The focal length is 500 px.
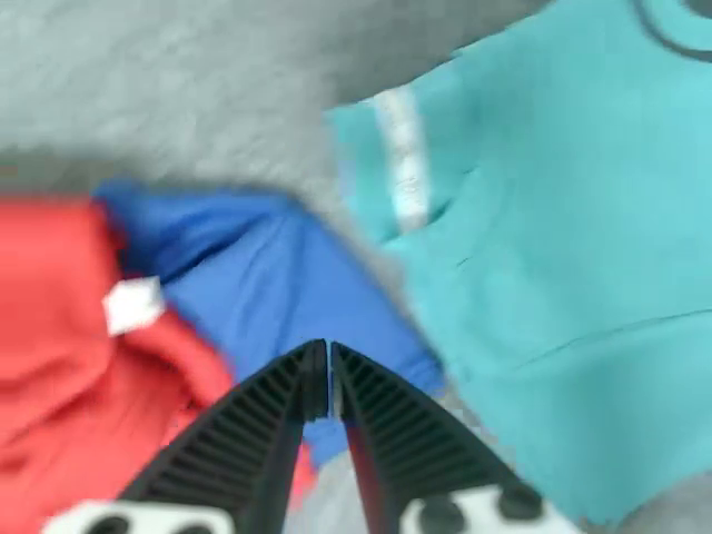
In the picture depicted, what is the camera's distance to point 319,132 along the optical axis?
0.199 m

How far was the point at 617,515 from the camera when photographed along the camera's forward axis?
23.4 centimetres

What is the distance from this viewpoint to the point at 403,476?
0.085m

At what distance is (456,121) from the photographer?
193 mm

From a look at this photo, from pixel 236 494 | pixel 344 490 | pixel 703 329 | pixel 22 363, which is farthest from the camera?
pixel 344 490

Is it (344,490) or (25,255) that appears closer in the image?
(25,255)

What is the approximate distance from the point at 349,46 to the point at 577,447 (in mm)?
197

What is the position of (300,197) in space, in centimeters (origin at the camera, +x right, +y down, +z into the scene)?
(-2.2, -2.9, 20.6)

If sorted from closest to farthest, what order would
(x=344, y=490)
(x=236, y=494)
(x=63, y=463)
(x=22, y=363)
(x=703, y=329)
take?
(x=236, y=494) → (x=22, y=363) → (x=63, y=463) → (x=703, y=329) → (x=344, y=490)

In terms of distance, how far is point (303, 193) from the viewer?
206 millimetres

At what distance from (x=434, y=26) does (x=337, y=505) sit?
214 mm

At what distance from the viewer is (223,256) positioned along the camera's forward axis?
0.199 meters

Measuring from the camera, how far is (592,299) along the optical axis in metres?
0.209

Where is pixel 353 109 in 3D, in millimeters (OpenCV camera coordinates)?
(0, -60, 191)

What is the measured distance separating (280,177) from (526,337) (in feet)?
0.406

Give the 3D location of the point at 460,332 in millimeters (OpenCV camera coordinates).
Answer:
(46, 28, 216)

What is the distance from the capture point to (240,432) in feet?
0.312

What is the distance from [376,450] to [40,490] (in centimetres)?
16.5

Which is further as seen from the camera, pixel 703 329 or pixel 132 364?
pixel 703 329

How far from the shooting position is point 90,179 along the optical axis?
20.9cm

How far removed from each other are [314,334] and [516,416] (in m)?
0.098

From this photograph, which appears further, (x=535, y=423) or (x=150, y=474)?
(x=535, y=423)

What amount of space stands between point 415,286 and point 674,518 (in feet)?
0.545
